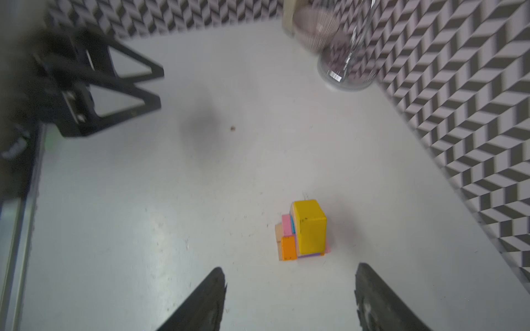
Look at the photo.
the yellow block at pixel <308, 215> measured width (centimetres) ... 3.3
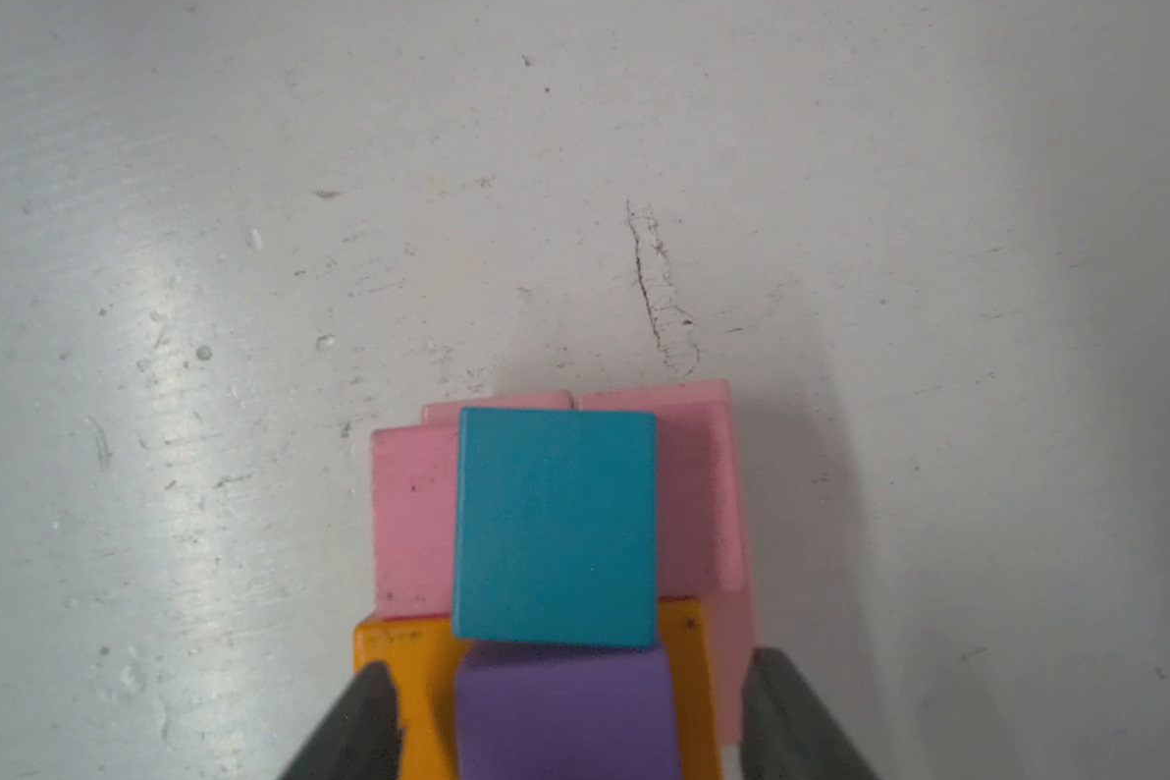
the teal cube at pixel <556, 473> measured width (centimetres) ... 2.9
